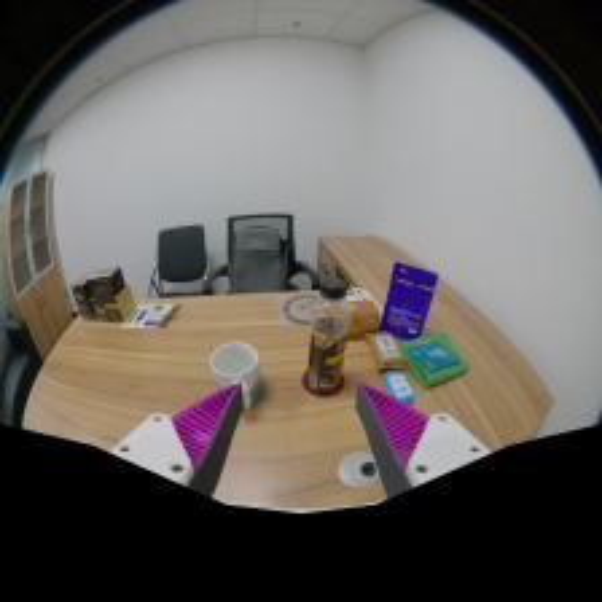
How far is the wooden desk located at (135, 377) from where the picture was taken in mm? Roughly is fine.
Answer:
~430 mm.
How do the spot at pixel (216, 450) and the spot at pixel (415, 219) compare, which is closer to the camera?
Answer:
The spot at pixel (216, 450).
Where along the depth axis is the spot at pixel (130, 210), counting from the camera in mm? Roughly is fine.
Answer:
~1454 mm.
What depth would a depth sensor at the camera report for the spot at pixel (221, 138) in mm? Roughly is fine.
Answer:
~1353 mm.
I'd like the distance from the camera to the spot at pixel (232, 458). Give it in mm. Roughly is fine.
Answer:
~309 mm.
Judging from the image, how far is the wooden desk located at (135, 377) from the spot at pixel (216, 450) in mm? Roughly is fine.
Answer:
~512 mm.
